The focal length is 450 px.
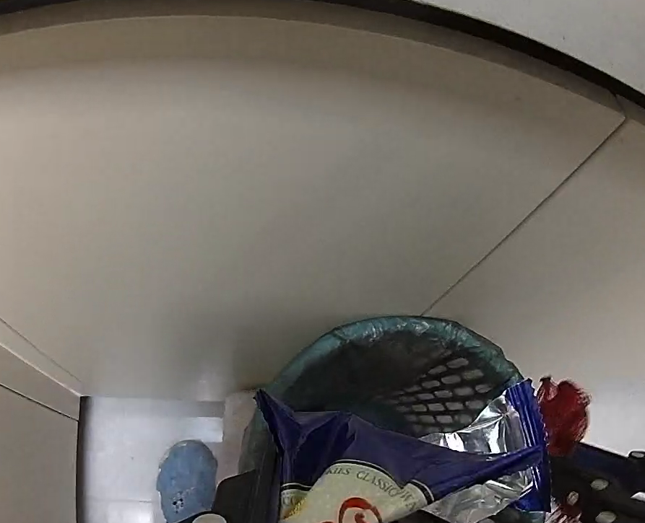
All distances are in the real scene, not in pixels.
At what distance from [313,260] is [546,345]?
0.341 metres

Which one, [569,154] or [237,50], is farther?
[569,154]

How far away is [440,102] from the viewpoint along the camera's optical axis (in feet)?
0.553

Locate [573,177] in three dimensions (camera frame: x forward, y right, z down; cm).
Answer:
(20.7, 13.1, -4.9)

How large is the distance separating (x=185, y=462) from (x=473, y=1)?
77.9cm

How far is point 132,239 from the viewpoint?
24.8 centimetres

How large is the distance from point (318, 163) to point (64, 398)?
0.593 meters

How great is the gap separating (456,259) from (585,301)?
166mm

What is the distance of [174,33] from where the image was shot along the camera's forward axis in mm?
132

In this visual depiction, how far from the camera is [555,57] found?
0.149 metres

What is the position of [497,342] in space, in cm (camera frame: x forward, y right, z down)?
(45.5, 19.2, 8.3)

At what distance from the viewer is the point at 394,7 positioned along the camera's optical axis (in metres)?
0.133

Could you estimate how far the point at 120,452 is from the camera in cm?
70.8

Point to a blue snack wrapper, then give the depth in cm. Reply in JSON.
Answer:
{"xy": [406, 477], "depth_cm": 8.2}

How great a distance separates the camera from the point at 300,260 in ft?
0.937

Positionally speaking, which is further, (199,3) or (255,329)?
(255,329)

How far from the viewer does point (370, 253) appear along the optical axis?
0.921ft

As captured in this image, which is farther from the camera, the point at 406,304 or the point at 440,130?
the point at 406,304
